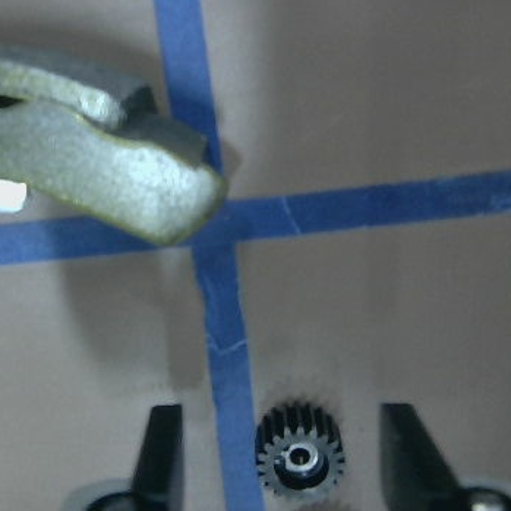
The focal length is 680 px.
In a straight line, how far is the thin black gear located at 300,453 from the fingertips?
0.012 meters
